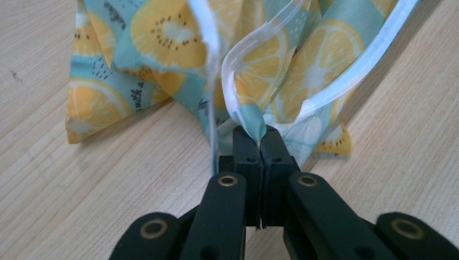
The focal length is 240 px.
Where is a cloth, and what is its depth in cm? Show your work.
Location: (141, 49)
Endpoints: (69, 82), (358, 82)
Span in pixels = 358 − 69 = 289 px
True span ≈ 14.4 cm
Depth = focal length × true span / span in pixels = 240 × 14.4 / 289 = 12.0 cm
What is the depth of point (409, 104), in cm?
12.9
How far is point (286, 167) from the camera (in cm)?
7.6
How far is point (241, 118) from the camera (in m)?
0.093
